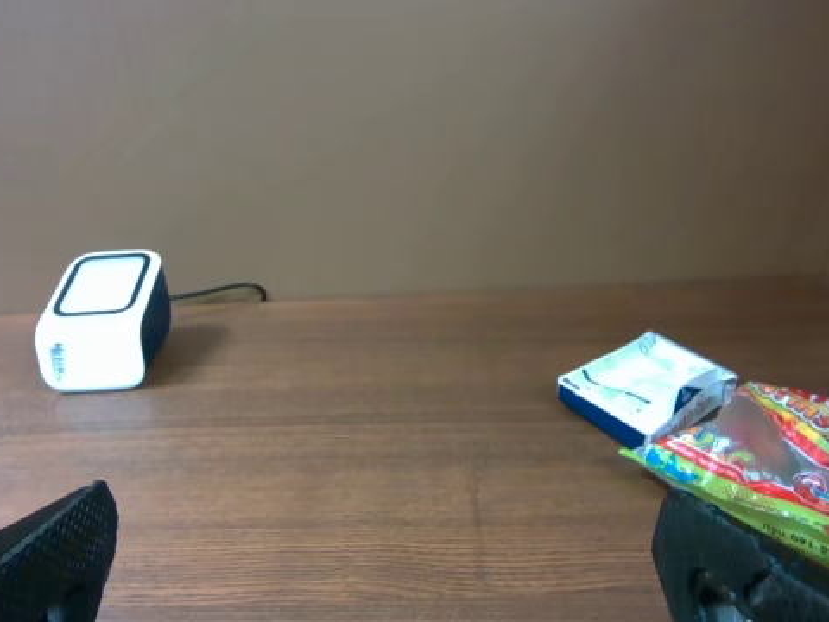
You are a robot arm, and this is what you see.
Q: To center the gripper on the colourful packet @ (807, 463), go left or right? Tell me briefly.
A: Confirmed: right.
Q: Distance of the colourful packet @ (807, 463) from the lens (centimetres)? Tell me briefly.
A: It's roughly 34.5cm from the lens.
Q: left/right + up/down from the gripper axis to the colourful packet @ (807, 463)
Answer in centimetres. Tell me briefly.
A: Go 26.1cm right and 15.9cm down.
